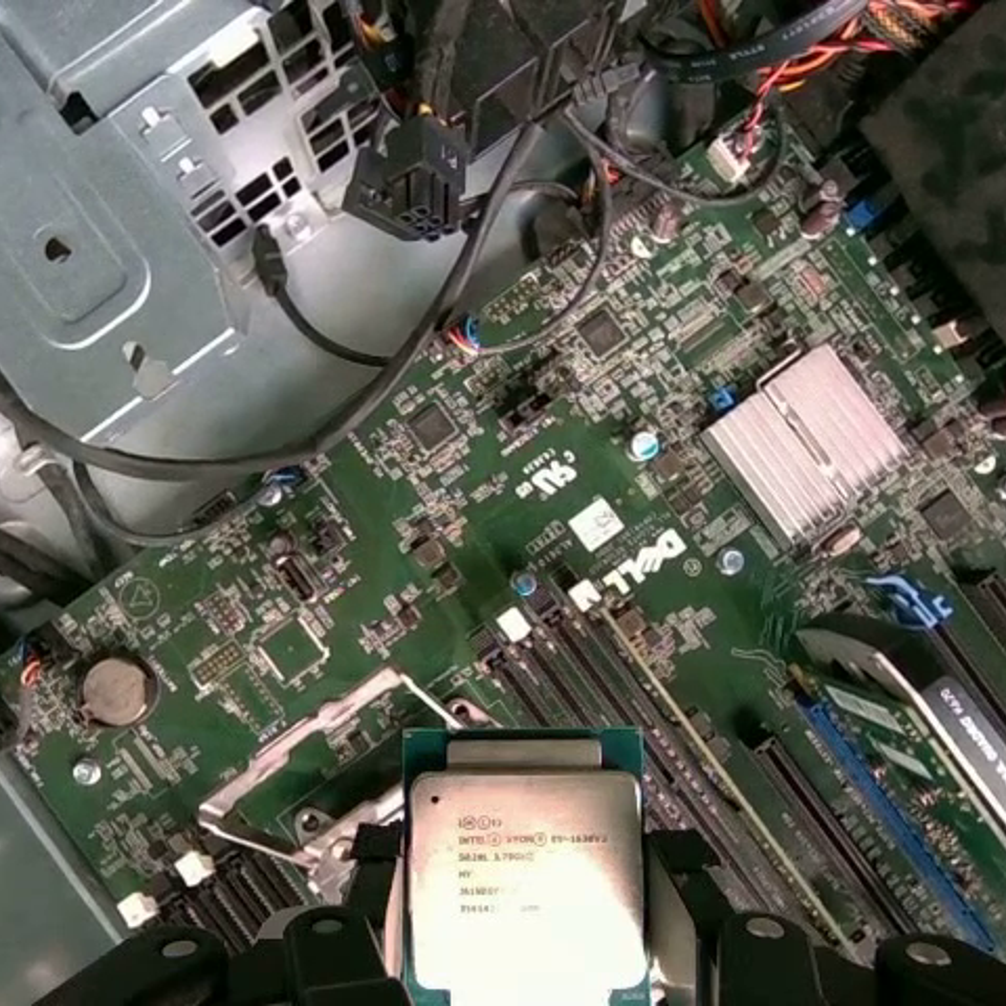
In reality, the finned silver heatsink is 5cm wide.
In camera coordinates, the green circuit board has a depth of 25cm.
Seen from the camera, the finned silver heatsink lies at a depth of 24cm.
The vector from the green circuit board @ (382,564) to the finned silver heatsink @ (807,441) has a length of 13cm.
